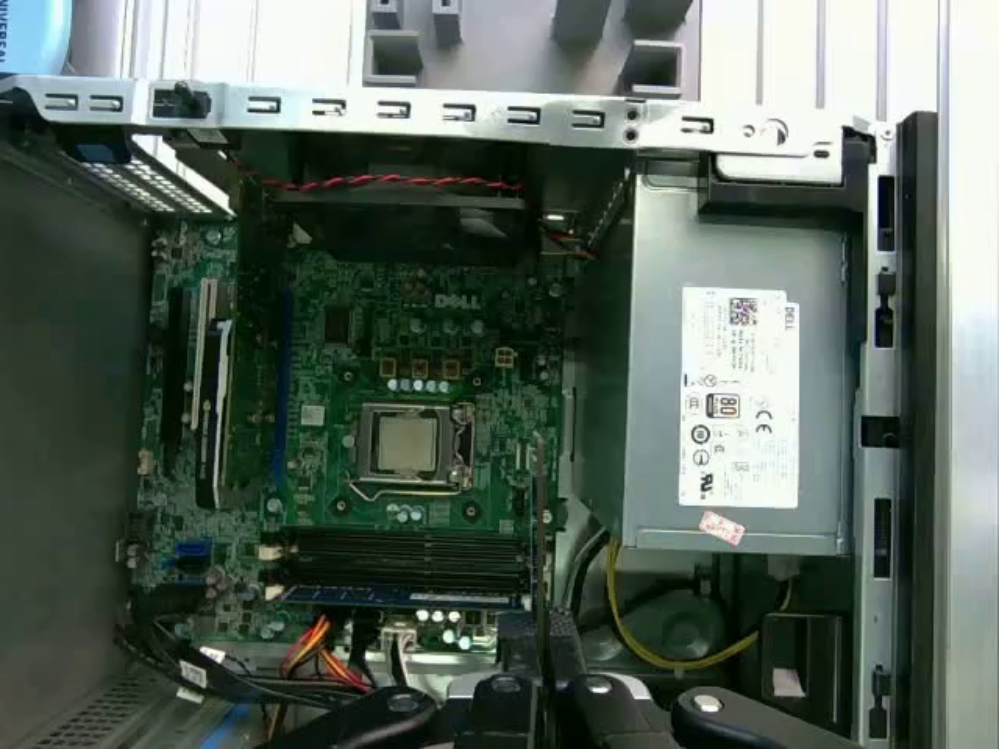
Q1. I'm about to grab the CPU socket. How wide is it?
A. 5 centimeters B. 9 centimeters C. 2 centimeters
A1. A

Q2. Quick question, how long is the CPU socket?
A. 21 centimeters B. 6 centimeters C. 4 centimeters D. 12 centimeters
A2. B

